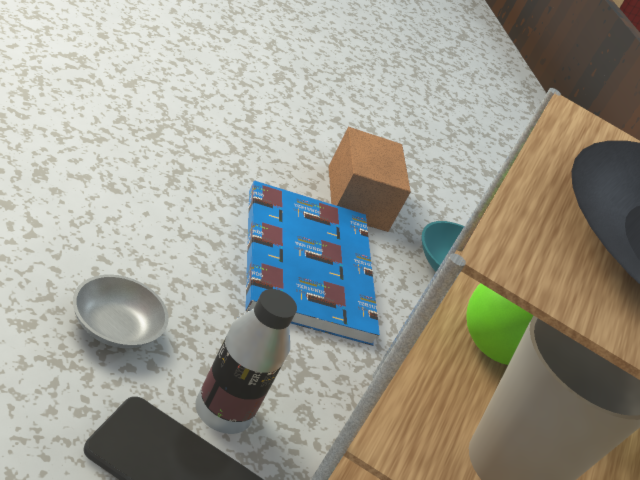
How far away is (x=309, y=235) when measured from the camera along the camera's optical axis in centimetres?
105.4

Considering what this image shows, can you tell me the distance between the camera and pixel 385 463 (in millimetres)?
640

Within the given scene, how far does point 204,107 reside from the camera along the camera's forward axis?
119.0 cm

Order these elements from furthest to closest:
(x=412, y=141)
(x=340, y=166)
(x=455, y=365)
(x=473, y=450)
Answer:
(x=412, y=141)
(x=340, y=166)
(x=455, y=365)
(x=473, y=450)

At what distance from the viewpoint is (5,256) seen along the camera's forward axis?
884 mm

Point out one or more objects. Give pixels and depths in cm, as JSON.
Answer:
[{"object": "box", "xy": [369, 177], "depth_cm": 109.7}, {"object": "book", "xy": [312, 261], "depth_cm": 102.3}]

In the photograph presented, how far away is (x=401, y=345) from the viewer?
1.898 feet

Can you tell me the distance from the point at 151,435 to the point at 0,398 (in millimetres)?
115

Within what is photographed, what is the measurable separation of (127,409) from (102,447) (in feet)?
0.14

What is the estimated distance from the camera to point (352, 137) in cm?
114.7

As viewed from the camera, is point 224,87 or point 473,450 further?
point 224,87

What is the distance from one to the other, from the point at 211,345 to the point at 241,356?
12.2 centimetres

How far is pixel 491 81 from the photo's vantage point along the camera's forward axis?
1.56 meters

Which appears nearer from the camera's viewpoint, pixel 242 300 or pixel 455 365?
pixel 455 365

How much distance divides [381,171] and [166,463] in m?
0.46

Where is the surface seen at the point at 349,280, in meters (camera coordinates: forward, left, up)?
(1.023, -0.029, -0.040)

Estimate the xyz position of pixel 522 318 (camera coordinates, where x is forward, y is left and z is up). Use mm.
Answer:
(721, -141, -55)

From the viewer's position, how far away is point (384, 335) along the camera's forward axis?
1.00 meters
